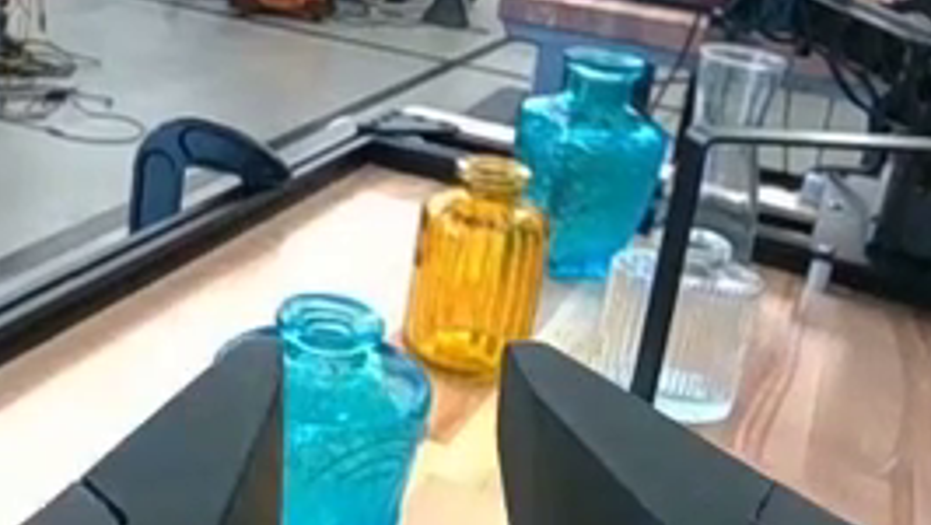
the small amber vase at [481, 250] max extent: 10.2 cm
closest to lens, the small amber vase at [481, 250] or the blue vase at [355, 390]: the blue vase
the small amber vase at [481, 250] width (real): 6.0 cm
